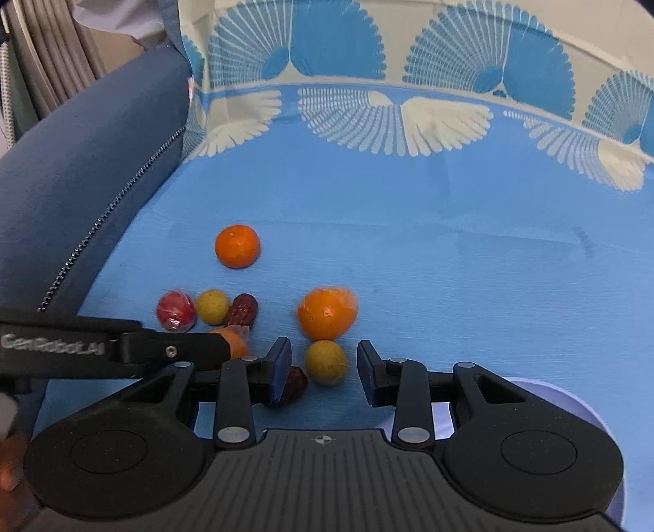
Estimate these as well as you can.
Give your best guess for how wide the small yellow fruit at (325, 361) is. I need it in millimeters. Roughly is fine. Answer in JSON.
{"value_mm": 26}
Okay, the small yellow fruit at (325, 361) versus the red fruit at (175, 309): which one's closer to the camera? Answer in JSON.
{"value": "small yellow fruit"}
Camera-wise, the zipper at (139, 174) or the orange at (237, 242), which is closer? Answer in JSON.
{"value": "orange"}
